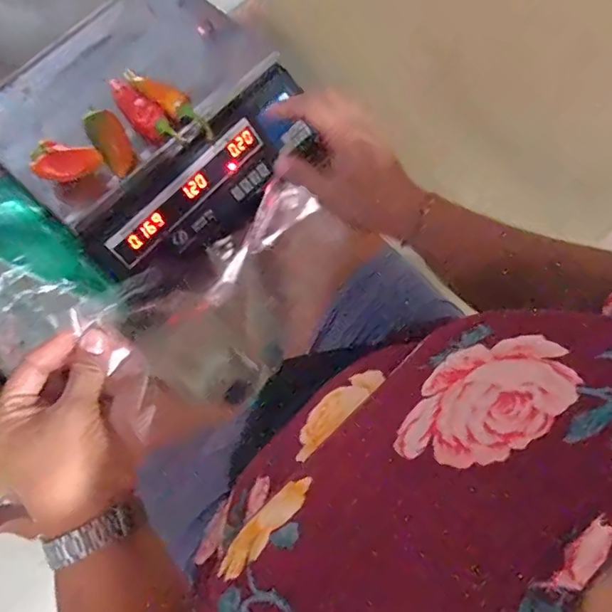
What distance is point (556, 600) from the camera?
0.155 meters

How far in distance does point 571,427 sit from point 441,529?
6.6 cm

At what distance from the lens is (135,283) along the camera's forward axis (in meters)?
0.598

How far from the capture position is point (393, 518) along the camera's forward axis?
0.203m

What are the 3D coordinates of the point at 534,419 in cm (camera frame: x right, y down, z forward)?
(9.6, 4.8, 20.7)

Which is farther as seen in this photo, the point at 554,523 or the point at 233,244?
the point at 233,244

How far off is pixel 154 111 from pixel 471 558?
1.814ft

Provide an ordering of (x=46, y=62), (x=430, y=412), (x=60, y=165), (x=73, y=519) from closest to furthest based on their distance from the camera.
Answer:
(x=430, y=412) < (x=73, y=519) < (x=60, y=165) < (x=46, y=62)

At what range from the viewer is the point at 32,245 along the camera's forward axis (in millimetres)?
634

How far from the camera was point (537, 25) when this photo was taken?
0.473 m

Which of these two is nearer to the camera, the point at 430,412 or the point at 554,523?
the point at 554,523

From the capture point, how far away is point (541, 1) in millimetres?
450

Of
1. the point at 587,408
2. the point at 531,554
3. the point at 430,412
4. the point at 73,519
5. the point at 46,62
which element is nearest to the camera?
the point at 531,554

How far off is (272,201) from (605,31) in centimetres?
32.9

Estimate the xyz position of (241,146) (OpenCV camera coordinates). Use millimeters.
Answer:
(-84, -206, 637)

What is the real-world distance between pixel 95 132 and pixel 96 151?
0.070 feet

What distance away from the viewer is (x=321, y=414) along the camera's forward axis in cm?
33.7

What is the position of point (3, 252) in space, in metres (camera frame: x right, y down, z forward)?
(-0.387, -0.069, 0.630)

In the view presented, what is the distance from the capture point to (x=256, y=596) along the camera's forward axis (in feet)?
0.694

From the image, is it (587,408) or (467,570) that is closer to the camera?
(467,570)

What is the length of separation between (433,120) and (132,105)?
372 millimetres

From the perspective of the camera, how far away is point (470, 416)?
0.725ft

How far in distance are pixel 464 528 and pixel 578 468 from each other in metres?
0.048
